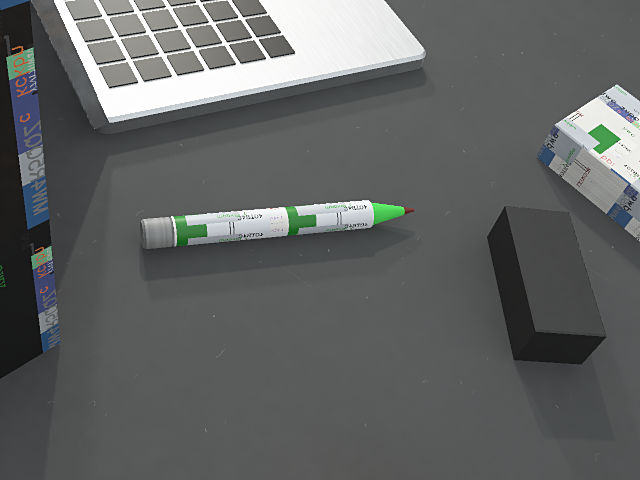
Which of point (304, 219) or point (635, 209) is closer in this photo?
point (304, 219)

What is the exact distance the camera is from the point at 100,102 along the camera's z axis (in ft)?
1.371

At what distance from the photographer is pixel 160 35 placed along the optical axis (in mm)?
458

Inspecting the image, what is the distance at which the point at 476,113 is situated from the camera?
49.2cm

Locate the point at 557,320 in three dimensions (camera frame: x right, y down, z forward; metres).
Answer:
(0.108, 0.037, 0.370)

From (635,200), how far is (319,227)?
0.177 meters

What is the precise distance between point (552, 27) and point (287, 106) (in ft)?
0.721

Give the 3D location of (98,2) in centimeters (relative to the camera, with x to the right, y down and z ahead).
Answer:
(-12.7, -13.6, 46.6)

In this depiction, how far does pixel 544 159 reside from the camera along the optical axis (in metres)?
0.474

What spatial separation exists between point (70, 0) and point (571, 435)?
353mm

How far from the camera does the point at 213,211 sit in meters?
0.404

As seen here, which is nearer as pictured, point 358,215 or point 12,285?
point 12,285

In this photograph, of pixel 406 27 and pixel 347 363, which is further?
pixel 406 27

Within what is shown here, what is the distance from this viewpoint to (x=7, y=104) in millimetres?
230

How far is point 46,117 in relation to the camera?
0.420 metres

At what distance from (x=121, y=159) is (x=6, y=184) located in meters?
0.163

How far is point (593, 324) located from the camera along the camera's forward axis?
37.3 centimetres
